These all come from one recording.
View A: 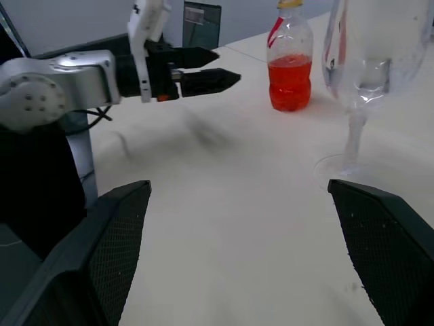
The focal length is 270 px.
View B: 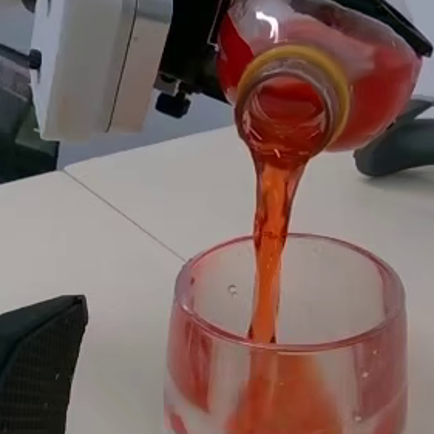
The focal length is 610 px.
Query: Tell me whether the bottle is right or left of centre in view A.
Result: Right
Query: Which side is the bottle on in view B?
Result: Right
